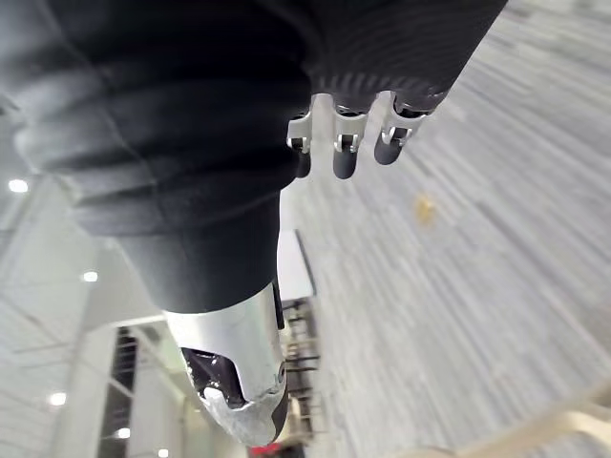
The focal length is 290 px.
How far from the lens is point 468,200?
3.264 ft

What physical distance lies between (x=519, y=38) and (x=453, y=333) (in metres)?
1.012

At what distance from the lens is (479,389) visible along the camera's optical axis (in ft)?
3.578

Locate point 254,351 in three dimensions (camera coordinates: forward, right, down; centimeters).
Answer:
(9.3, -1.4, 3.6)

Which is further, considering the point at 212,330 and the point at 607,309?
the point at 607,309

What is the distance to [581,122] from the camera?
640mm

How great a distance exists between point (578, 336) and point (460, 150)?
0.629 metres

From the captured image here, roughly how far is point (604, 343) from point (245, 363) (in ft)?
3.080

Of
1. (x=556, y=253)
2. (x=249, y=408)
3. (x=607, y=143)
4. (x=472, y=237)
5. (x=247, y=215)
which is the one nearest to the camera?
(x=247, y=215)

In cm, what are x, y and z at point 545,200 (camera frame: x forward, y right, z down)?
(74.7, 64.2, -10.0)

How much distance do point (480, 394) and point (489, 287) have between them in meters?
0.446

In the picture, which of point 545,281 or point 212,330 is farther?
point 545,281

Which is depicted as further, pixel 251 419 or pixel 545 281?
pixel 545 281

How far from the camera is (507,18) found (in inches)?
29.89

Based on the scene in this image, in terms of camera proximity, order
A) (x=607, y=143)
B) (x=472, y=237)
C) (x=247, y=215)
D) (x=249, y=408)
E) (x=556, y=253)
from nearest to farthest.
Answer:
(x=247, y=215), (x=249, y=408), (x=607, y=143), (x=556, y=253), (x=472, y=237)

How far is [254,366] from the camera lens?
0.323 ft

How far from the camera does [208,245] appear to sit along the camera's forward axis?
62 millimetres

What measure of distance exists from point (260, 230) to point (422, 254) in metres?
1.366

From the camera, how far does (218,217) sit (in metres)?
0.058

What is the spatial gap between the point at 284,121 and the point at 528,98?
97.8 cm

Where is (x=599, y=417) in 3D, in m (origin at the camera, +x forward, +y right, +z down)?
(0.306, 0.333, 0.197)

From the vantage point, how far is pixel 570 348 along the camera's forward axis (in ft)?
2.415

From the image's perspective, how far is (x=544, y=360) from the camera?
2.666 feet
